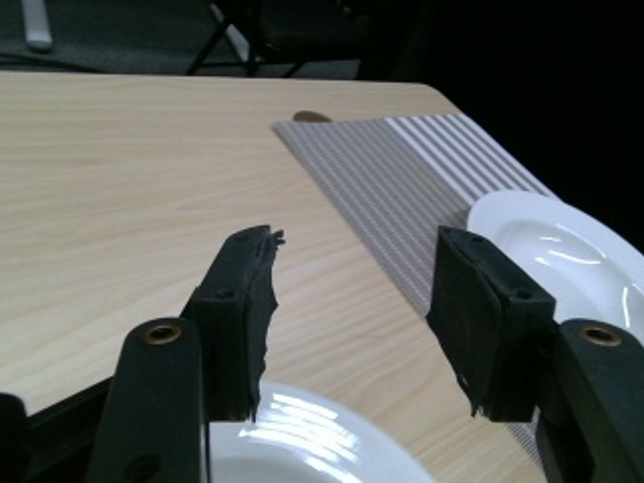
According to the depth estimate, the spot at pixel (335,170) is 0.39 meters from the camera.
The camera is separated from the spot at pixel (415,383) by 0.27 meters.
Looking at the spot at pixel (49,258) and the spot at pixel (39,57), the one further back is the spot at pixel (39,57).
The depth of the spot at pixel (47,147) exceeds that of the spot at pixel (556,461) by 0.23 meters.
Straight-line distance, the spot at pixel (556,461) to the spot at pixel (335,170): 0.34 meters.
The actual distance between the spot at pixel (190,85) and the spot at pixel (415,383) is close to 0.33 meters.
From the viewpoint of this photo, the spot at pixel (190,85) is 0.41 meters away.
